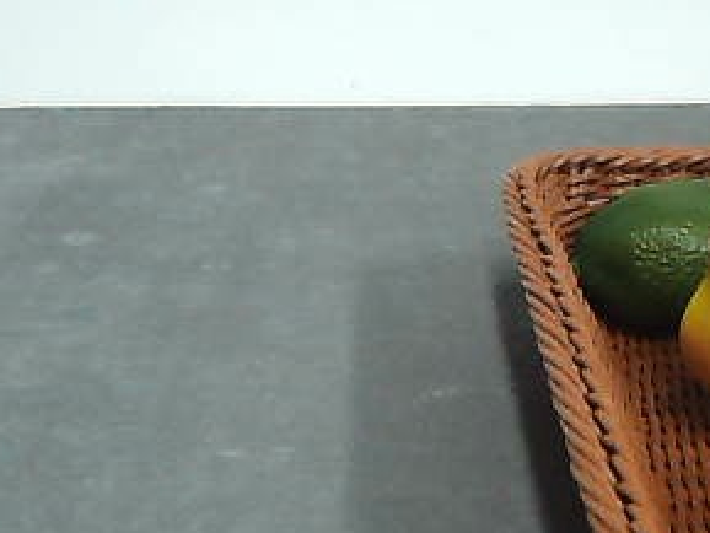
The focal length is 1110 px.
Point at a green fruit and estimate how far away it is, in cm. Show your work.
Pixel: (642, 251)
Opposite edges: (614, 323), (671, 179)
Size in the image = sqrt((671 - 614)^2 + (323 - 179)^2) = 155 px
True size: about 5.7 cm
Distance from the camera = focal length * true size / size in the image = 1110 * 5.7 / 155 = 40.8 cm
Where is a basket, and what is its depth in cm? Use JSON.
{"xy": [696, 485], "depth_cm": 34.3}
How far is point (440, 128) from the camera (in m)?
0.68
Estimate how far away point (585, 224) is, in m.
0.42
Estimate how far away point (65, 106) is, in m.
0.71
